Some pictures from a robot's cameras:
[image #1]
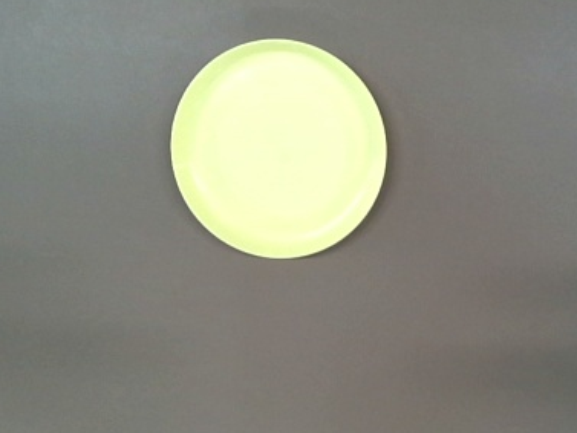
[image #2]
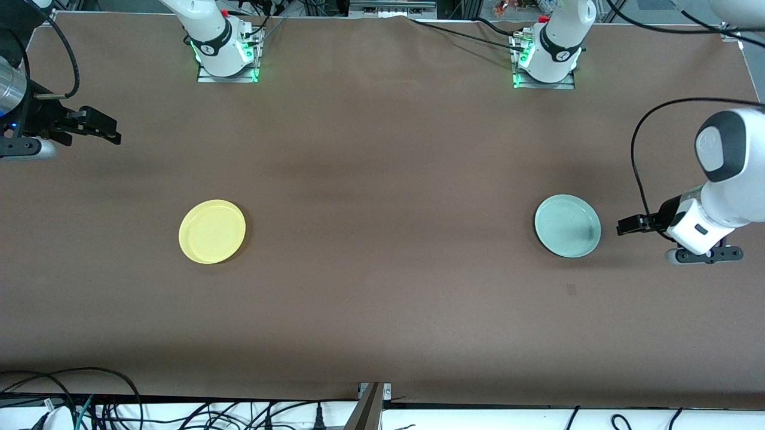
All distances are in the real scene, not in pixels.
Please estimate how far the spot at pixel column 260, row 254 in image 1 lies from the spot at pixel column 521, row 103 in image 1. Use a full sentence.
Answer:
The actual distance between the spot at pixel column 260, row 254 in image 1 and the spot at pixel column 521, row 103 in image 1 is close to 26.0 centimeters.
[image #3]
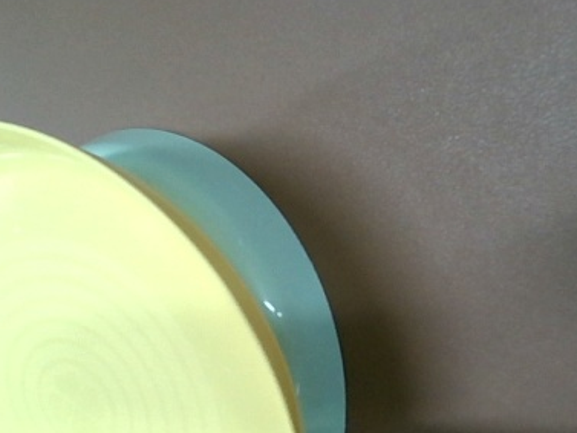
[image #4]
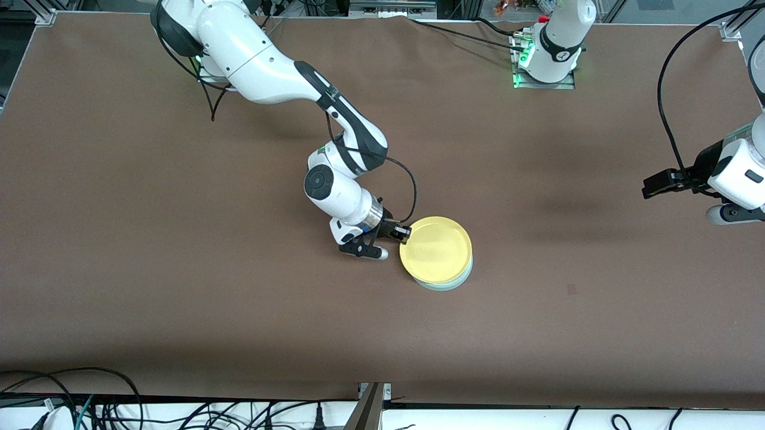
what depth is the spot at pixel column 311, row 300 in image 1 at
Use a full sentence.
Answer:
The z-distance from the camera to the spot at pixel column 311, row 300 in image 1 is 54.6 centimeters.
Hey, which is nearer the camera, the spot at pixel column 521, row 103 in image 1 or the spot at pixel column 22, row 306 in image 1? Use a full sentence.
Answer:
Comparing how far the spot at pixel column 521, row 103 in image 1 and the spot at pixel column 22, row 306 in image 1 are from the camera, the nearer is the spot at pixel column 521, row 103 in image 1.
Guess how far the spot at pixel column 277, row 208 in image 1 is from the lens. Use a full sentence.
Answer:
The depth at the spot at pixel column 277, row 208 in image 1 is 53.1 centimeters.
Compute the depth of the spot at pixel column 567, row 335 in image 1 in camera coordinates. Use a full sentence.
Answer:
Along the camera's viewing axis, the spot at pixel column 567, row 335 in image 1 is 52.0 centimeters out.
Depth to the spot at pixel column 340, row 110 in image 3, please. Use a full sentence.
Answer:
The camera is separated from the spot at pixel column 340, row 110 in image 3 by 18.2 centimeters.
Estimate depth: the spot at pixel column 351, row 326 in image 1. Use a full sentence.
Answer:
The spot at pixel column 351, row 326 in image 1 lies at roughly 54.5 centimeters from the camera.
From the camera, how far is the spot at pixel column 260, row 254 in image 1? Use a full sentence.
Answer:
The depth at the spot at pixel column 260, row 254 in image 1 is 53.3 centimeters.
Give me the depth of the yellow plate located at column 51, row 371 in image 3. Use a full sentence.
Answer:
The distance from the camera to the yellow plate located at column 51, row 371 in image 3 comes out to 20.1 centimeters.
